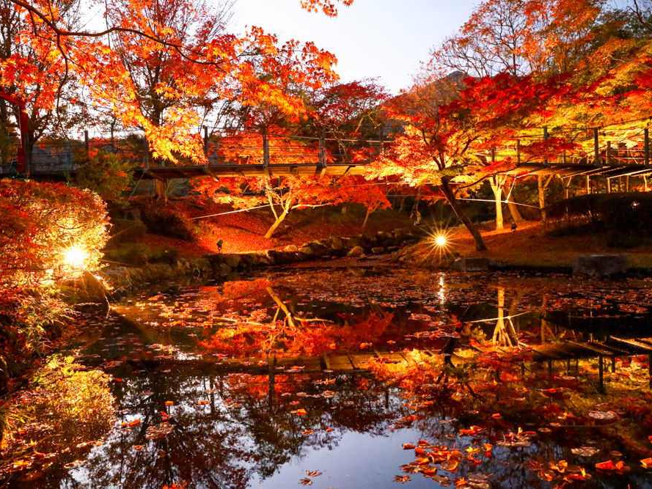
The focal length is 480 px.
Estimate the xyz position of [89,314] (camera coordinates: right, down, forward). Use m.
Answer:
(-4.65, 1.37, 9.64)

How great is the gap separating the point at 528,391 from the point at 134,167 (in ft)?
59.5

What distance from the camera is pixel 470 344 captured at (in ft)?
20.4

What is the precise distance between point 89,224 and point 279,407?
6.96 meters

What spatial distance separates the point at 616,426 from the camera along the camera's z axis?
142 inches

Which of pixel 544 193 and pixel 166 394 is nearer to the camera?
pixel 166 394

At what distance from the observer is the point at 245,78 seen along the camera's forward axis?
8351mm

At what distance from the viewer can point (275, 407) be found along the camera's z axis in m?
4.37

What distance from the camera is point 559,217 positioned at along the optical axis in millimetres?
17020

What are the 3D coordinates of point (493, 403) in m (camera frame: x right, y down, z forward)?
(1.46, 1.38, 4.19)

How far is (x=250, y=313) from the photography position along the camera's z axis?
9.22 m

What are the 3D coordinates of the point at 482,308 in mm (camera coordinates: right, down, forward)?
(2874, 1173, 8849)

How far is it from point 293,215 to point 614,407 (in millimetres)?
26052

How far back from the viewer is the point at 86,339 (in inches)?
294

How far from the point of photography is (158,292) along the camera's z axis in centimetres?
1273

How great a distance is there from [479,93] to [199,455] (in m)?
15.8

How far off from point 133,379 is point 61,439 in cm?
147

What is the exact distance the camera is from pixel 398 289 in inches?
475

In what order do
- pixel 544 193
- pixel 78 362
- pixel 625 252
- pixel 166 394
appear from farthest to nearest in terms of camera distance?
pixel 544 193 → pixel 625 252 → pixel 78 362 → pixel 166 394

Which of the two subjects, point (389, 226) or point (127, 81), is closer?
point (127, 81)

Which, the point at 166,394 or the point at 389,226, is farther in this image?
the point at 389,226

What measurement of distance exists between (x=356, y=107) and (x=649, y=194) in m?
15.1

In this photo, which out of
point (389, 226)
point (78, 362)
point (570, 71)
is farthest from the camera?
point (389, 226)
